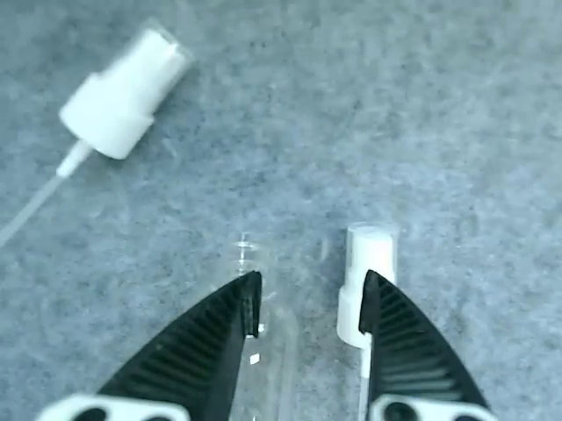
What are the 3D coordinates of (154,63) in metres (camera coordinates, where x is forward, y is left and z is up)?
(0.118, 0.040, 0.044)

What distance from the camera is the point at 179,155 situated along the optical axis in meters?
0.14

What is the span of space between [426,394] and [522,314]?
3.90 inches

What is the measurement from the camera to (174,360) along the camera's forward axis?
3.48 inches

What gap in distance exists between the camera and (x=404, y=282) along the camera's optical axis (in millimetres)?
152

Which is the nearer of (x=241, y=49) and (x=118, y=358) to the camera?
(x=241, y=49)

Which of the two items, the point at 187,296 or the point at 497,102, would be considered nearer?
the point at 497,102

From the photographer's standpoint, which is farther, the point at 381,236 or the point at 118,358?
the point at 118,358

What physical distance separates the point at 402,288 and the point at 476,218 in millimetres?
37

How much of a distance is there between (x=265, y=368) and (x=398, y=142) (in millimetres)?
105

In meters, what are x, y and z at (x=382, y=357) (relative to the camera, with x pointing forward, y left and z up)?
(0.089, -0.021, -0.033)

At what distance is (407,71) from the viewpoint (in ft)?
0.43

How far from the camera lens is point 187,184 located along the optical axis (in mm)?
144

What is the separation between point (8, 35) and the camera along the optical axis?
0.13m

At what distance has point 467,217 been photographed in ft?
0.47

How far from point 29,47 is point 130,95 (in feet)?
0.16

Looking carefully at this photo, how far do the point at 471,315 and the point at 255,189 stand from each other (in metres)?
0.10

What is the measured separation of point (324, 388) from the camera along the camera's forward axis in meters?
0.17

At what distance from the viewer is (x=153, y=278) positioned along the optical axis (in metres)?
0.15

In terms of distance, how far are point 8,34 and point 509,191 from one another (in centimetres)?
18.2

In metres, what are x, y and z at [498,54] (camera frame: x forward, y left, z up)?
(0.130, -0.068, 0.051)
